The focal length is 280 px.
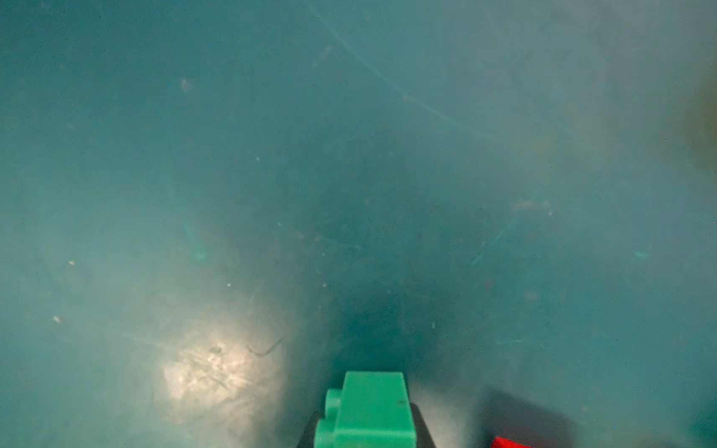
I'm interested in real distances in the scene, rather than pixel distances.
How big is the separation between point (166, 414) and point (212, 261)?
5.2 cm

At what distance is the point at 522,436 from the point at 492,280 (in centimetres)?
5.5

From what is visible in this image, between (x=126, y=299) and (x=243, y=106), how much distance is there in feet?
0.232

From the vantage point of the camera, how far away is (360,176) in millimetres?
96

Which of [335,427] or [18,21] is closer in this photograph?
[335,427]

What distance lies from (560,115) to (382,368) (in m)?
0.101

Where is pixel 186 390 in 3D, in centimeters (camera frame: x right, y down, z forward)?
(-5.9, 5.3, 9.1)

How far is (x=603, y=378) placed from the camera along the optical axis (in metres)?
0.098

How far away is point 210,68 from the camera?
9.5cm

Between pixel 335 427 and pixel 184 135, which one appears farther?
pixel 184 135

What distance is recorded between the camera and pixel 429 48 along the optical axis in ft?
0.324

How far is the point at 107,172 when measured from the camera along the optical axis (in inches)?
3.64

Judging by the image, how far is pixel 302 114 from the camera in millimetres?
96

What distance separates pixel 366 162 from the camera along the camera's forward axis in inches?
3.80

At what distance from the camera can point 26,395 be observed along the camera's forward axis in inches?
3.50

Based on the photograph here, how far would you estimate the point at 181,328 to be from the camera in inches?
3.61

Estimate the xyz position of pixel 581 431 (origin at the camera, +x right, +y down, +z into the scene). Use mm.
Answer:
(82, 71, 97)

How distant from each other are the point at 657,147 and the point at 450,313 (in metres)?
0.090

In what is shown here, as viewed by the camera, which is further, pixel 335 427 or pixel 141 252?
pixel 141 252

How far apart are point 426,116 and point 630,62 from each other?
72mm

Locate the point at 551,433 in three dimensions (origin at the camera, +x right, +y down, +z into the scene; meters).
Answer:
(0.071, 0.072, 0.097)
